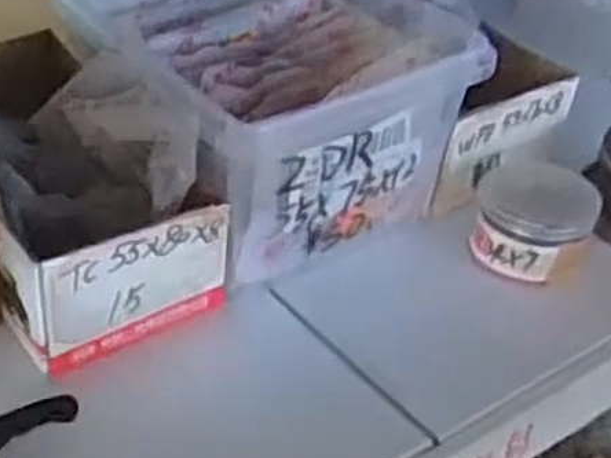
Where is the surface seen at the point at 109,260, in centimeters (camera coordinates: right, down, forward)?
(-9.0, 1.4, 44.8)

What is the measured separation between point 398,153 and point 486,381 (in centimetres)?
12.3

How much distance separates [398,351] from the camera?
50.1 centimetres

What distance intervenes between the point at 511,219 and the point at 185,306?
184 mm

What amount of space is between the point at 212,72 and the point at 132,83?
45 millimetres

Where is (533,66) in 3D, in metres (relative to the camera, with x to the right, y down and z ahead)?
(0.126, -0.091, 0.597)

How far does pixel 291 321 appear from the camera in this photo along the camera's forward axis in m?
0.509

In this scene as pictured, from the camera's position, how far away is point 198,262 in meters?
0.488

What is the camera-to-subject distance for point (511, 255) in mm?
549

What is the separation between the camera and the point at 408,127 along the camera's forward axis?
20.50 inches

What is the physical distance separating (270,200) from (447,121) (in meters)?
0.105

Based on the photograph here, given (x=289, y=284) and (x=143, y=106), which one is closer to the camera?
(x=143, y=106)

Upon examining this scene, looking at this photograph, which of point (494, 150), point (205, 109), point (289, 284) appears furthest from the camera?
point (494, 150)

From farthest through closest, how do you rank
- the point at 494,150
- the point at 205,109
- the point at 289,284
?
the point at 494,150
the point at 289,284
the point at 205,109

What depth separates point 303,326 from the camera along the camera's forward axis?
508mm

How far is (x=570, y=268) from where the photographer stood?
55.4 centimetres

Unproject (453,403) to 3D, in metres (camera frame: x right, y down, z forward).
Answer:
(0.069, 0.083, 0.484)

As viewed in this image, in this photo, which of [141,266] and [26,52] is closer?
[141,266]

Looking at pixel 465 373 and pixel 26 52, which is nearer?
pixel 465 373

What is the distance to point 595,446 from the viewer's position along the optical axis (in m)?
0.853

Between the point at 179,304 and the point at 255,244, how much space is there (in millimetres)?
49

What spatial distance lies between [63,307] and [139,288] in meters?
0.043

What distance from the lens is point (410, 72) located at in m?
0.507
